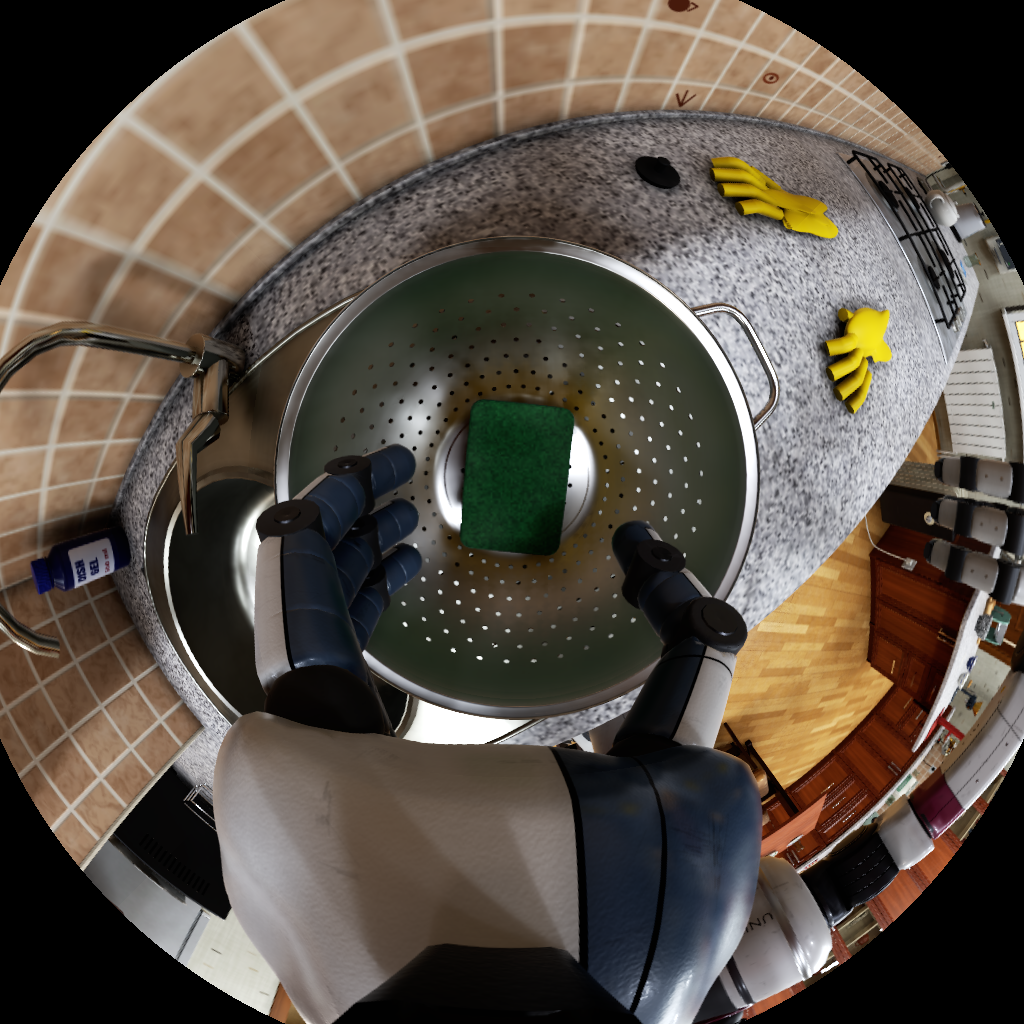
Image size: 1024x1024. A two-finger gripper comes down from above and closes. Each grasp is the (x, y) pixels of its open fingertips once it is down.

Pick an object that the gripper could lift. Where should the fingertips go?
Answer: [[847, 303], [869, 367]]

